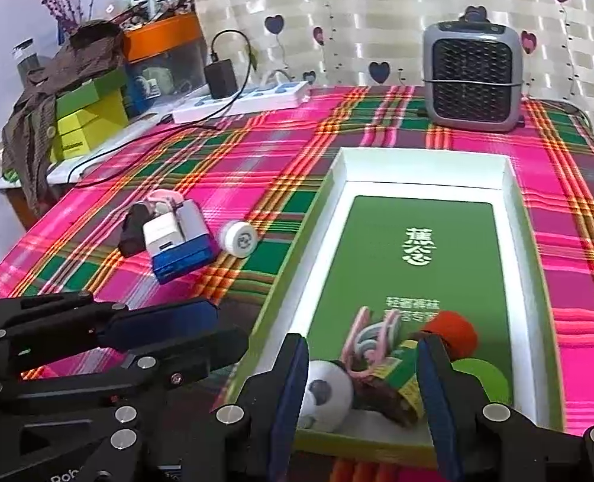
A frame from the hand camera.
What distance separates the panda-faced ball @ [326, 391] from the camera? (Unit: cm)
~15.3 cm.

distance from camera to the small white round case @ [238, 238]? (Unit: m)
~0.272 m.

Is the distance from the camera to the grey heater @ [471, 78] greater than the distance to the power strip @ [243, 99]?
No.

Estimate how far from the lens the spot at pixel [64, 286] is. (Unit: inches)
~12.4 in.

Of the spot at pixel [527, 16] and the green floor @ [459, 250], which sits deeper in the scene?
The spot at pixel [527, 16].

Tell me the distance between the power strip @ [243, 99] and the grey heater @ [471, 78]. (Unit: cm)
~37.6 cm.

